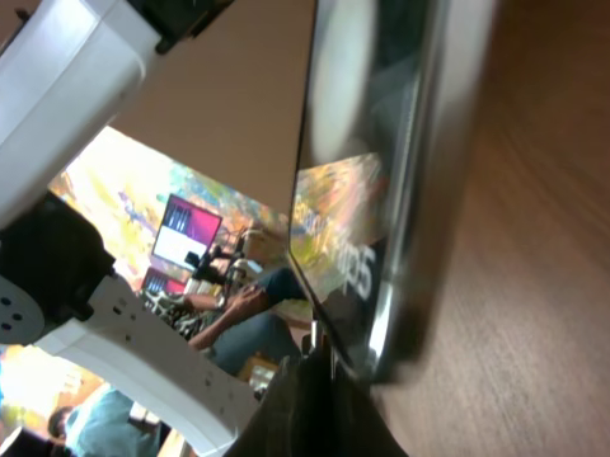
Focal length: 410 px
Estimate the distance between the camera and the spot at (59, 112). No need to be exact.
approximately 23 centimetres

Compare the spot at (113, 197) with the spot at (535, 438): which one is closer to the camera?
the spot at (535, 438)

How far away does the spot at (99, 174) sit from the point where this was shot? No need to be exact.
approximately 230 centimetres

Is the spot at (483, 323) farther from the camera than the spot at (89, 316), or is it the other way around?
the spot at (483, 323)

Estimate the true distance between the spot at (113, 197) and the spot at (483, 323). No need to be exact.
approximately 232 centimetres

I need to know if the spot at (487, 300) is closer than 29 centimetres to the camera. Return a boolean.
false

Could you work out the distance between the spot at (535, 438) and the spot at (487, 300)? No need to be exact.
approximately 13 centimetres

